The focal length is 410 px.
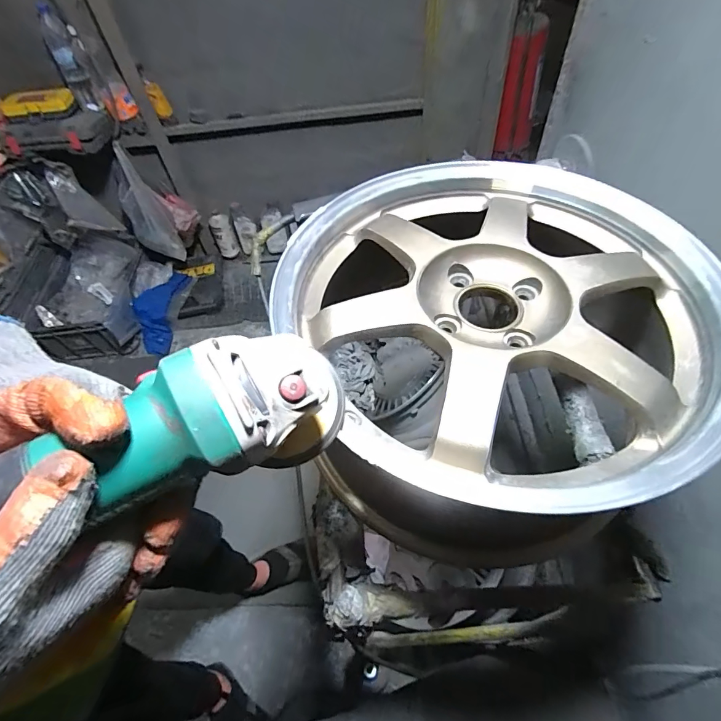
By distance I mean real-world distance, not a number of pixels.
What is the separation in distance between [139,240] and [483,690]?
1.667 m

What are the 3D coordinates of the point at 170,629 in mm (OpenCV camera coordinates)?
(-470, 664, 1014)

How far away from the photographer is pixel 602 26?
0.779 metres

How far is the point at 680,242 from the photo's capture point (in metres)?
0.427

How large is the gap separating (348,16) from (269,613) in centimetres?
173.9

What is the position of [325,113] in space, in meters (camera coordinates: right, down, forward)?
(-0.120, -0.851, 1.416)

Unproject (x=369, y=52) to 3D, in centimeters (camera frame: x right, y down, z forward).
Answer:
(2.9, -101.2, 135.1)

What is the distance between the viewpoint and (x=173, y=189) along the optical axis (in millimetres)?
1497

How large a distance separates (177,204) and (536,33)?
1285mm

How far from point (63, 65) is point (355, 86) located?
0.869m

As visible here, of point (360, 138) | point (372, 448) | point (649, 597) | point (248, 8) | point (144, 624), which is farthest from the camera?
point (360, 138)

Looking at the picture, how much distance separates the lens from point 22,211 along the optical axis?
53.43 inches

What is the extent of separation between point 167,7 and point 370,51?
23.88 inches

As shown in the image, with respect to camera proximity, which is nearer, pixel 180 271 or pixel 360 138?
pixel 360 138

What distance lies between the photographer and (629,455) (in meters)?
0.334

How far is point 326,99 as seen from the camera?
1.400m

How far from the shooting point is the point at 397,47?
4.320 ft

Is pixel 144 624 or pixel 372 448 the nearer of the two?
pixel 372 448

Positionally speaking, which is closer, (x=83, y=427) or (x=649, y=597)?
(x=83, y=427)

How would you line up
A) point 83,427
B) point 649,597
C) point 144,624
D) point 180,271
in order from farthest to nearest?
point 180,271 → point 144,624 → point 649,597 → point 83,427

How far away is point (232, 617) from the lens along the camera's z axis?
3.395ft

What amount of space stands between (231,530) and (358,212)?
977mm

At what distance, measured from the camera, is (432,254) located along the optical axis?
1.464ft
